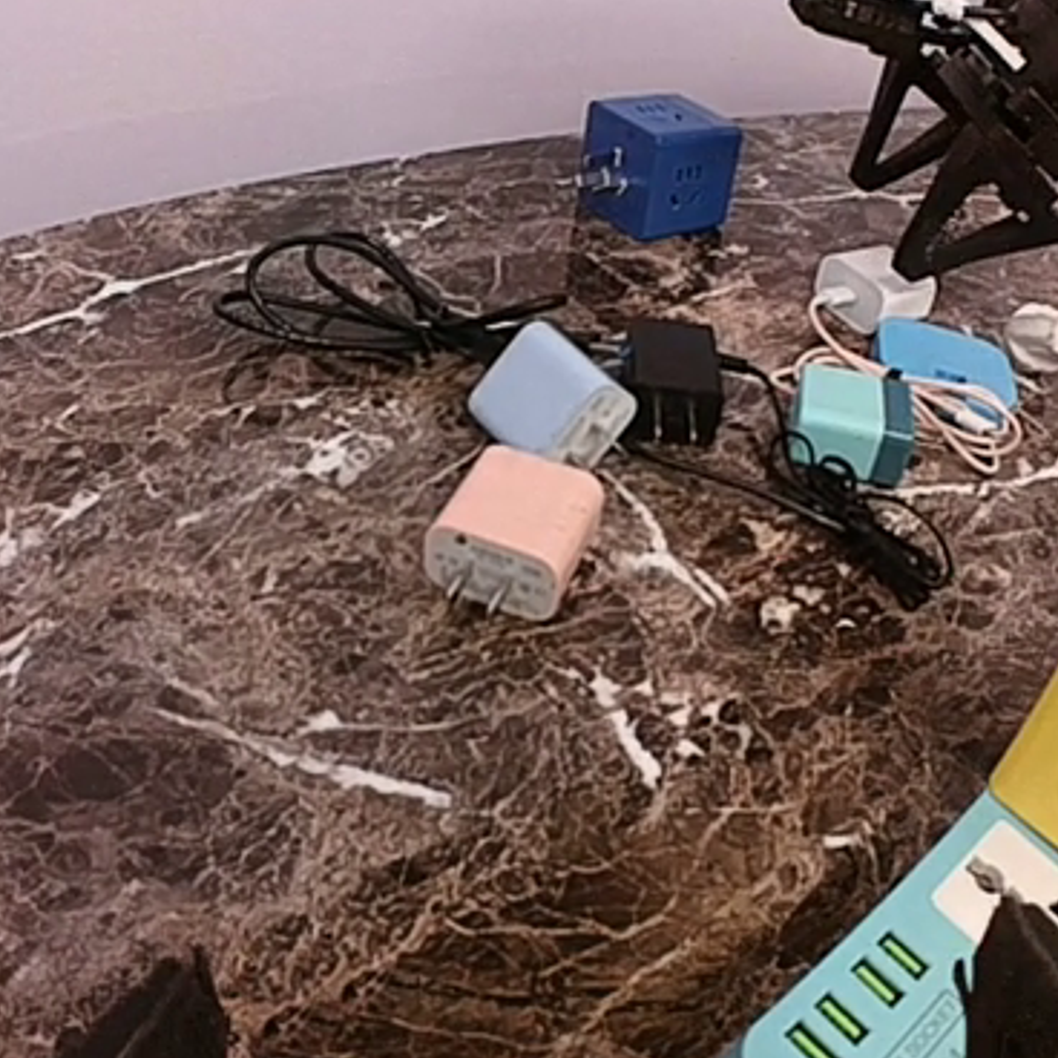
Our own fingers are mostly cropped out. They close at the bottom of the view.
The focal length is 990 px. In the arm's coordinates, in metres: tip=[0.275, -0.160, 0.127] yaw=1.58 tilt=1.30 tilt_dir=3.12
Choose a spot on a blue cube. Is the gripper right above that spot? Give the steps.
Blue cube: pixel (656, 176)
Going straight down, the gripper lands: below the picture
Offset right in the picture ≈ 0.070 m
Offset up in the picture ≈ 0.422 m
Picture right, in the arm's axes = (cos(yaw), sin(yaw)) = (cos(1.58), sin(1.58)) = (-0.009, 1.000)
Picture up, in the arm's axes = (-sin(yaw), cos(yaw)) = (-1.000, -0.009)
Move = offset right · picture right + offset up · picture up = 0.070 · (-0.009, 1.000) + 0.422 · (-1.000, -0.009) = (-0.423, 0.066) m
Goal = tip + move = (0.275, -0.160) + (-0.423, 0.066) = (-0.148, -0.094) m
Length of the move = √((-0.423)² + 0.066²) = 0.428 m
Lined up (within 0.02 m)? 0.428 ≥ 0.02, so no
